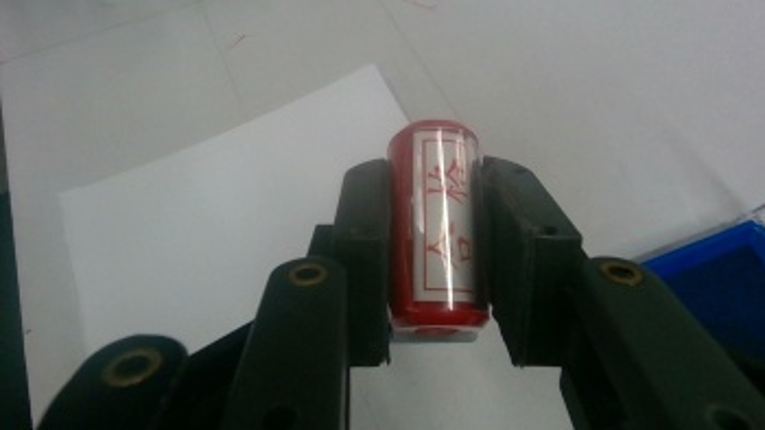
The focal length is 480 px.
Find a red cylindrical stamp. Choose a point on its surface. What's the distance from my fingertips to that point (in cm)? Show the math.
Where the fingertips would meet: pixel (430, 199), depth ~ 11.2 cm
Red cylindrical stamp: pixel (433, 156), depth ~ 9.6 cm
Forward = object depth - fingertip depth = 9.6 - 11.2 = -1.6 cm
Right of the fingertips ~ -0.1 cm
Down from the fingertips ~ -1.0 cm
Total distance = sqrt(forward**2 + right**2 + down**2) = sqrt((-1.6)**2 + (-0.1)**2 + (-1.0)**2) = 1.9 cm
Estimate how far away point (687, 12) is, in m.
0.265
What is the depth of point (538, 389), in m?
0.170
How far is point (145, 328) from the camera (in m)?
0.178
